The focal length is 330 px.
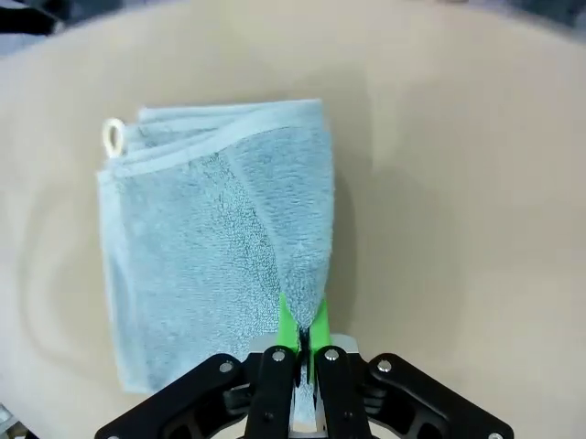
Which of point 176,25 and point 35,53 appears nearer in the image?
point 176,25

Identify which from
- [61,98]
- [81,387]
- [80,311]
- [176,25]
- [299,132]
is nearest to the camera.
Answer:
[299,132]

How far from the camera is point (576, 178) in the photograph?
0.498 feet

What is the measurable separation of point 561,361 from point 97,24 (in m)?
0.457

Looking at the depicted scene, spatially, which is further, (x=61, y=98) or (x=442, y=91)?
(x=61, y=98)

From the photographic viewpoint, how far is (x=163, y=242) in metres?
0.173

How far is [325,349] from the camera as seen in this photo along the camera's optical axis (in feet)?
0.335

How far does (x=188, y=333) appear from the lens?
18.2 cm

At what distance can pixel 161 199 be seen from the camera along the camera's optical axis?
0.550 feet

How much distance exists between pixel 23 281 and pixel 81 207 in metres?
0.163

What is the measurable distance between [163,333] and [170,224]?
0.234 ft

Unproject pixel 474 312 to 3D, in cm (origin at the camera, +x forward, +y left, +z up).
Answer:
(18.3, -11.3, -5.4)

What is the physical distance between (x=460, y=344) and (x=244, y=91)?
21.2cm

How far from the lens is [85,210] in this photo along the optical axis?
24.1cm

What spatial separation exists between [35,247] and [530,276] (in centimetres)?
43.1

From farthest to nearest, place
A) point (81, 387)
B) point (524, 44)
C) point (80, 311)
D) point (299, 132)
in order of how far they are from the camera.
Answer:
1. point (81, 387)
2. point (80, 311)
3. point (524, 44)
4. point (299, 132)

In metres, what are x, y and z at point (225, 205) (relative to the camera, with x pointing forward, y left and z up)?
(0.153, 0.032, 0.010)

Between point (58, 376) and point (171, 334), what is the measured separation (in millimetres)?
275

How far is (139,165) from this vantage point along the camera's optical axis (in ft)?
0.561

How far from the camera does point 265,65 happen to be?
18.6cm

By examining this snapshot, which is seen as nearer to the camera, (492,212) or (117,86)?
(492,212)

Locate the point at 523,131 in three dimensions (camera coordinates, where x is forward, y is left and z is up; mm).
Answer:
(157, -134, 56)

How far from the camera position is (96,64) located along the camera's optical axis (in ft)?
0.706
